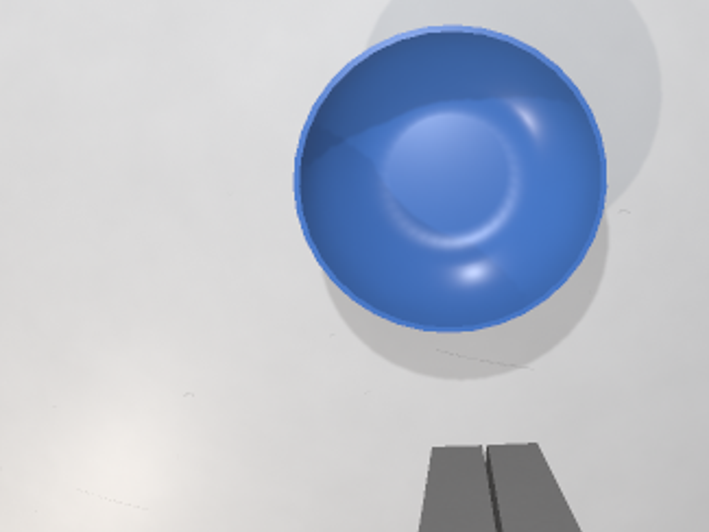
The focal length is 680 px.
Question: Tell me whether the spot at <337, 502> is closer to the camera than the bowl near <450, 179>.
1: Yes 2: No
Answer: 2

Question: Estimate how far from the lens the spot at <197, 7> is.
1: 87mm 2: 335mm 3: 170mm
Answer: 2

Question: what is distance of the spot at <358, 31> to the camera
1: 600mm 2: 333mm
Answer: 2

